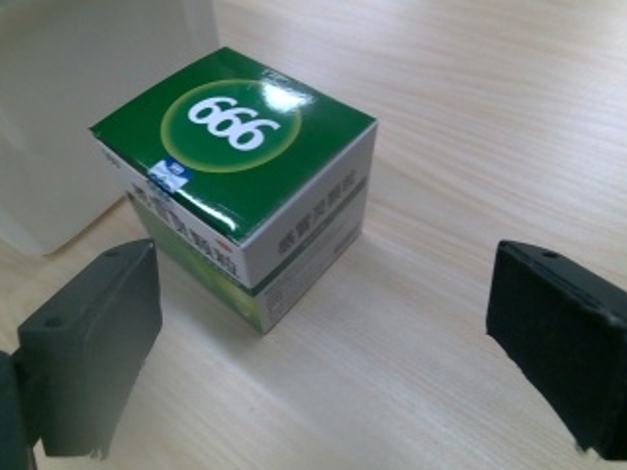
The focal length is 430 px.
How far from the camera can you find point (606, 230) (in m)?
0.22

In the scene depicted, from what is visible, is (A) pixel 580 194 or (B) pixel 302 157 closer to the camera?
(B) pixel 302 157

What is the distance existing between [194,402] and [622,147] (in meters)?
0.27

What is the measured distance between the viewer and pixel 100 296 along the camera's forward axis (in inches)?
2.79

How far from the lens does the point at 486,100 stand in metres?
0.28

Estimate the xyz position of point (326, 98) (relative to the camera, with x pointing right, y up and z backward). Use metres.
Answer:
(0.005, 0.054, -0.169)

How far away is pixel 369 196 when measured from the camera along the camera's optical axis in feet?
0.78

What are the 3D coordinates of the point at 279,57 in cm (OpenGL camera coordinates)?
(-2.6, 13.1, -31.2)

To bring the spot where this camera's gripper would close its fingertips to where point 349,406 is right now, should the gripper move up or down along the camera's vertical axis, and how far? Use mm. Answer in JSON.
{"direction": "down", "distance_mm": 63}

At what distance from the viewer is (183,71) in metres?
0.18

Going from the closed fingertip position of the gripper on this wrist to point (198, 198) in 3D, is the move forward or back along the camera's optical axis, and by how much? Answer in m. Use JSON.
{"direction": "forward", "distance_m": 0.027}

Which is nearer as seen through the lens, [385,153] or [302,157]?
[302,157]

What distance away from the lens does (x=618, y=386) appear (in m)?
0.07

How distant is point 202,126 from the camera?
0.523 feet

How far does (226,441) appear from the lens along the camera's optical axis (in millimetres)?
168

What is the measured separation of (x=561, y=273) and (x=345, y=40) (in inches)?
11.28

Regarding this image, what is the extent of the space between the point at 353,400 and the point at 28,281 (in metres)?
0.17

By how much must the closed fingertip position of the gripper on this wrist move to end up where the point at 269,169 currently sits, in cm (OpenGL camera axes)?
(-1.7, 2.9, -3.4)

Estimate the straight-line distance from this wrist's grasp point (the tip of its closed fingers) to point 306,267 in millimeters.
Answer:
71

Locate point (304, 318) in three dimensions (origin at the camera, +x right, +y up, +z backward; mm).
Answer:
(-4, -38, -196)

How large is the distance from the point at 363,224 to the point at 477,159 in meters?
0.08

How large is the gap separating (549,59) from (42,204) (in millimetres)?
327

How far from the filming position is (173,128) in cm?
15.9

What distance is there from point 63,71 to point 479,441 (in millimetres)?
221

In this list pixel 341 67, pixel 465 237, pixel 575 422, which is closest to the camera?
pixel 575 422

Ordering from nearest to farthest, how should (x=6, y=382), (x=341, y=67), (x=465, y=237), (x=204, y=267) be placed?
(x=6, y=382) → (x=204, y=267) → (x=465, y=237) → (x=341, y=67)

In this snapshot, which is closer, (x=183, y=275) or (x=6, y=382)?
(x=6, y=382)
